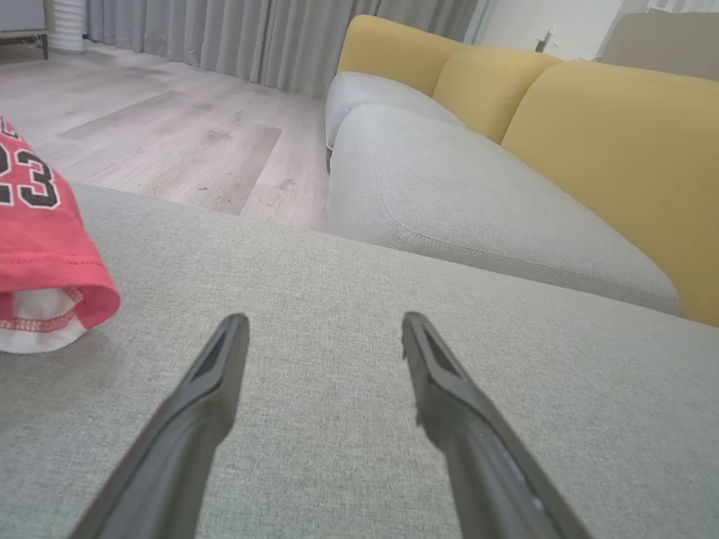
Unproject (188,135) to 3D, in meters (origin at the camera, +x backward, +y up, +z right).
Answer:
(-1.669, 0.582, -0.740)

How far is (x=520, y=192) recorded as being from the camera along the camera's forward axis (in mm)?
789

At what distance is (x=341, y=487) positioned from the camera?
164mm

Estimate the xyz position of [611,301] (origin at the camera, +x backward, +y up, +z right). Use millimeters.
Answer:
(-455, -36, 280)

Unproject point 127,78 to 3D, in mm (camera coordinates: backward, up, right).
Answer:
(-2247, 1139, -1378)

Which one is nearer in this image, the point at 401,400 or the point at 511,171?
the point at 401,400

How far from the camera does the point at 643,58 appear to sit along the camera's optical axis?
141.8cm

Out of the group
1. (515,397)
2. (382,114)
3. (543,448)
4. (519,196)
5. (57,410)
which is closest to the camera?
(57,410)

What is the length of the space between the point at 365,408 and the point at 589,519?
4.66 inches

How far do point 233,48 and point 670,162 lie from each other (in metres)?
3.257

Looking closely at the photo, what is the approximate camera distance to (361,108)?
1.397 m

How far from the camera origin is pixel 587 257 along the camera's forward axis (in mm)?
647

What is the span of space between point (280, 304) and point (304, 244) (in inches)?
4.38

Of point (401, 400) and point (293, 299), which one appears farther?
point (293, 299)

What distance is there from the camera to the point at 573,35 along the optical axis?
1.838 metres

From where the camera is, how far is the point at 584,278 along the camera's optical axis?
2.039ft

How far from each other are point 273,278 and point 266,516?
0.554ft

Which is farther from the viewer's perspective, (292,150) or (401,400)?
(292,150)

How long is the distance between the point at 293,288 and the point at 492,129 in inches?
61.96

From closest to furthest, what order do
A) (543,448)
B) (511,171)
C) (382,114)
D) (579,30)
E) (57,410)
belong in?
(57,410) < (543,448) < (511,171) < (382,114) < (579,30)

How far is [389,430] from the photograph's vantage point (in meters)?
0.196

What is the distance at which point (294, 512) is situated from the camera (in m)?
0.150

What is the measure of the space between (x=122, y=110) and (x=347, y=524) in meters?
2.097
